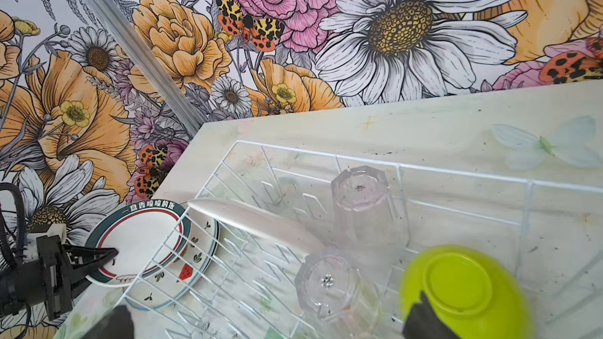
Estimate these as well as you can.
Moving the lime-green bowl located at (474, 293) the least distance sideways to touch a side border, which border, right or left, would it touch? right
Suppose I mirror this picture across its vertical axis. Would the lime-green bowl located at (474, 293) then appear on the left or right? left
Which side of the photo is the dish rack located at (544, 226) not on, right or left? left
